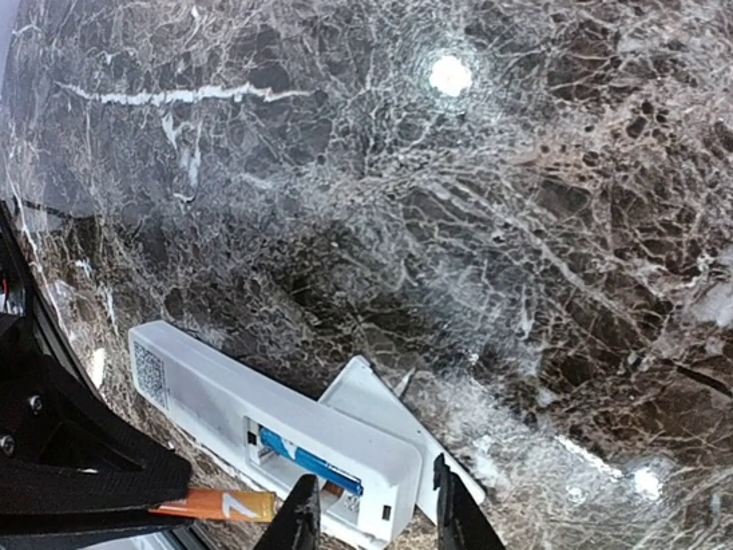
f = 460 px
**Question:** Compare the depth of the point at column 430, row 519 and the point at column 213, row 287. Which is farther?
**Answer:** the point at column 213, row 287

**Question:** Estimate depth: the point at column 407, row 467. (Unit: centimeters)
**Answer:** 12.8 cm

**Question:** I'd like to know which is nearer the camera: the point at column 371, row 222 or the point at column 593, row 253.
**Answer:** the point at column 593, row 253

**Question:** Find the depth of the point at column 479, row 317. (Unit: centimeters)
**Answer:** 12.3 cm

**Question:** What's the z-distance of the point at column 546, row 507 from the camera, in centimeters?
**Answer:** 11.7 cm

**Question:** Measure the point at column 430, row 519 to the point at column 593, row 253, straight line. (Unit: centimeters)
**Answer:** 10.3 cm

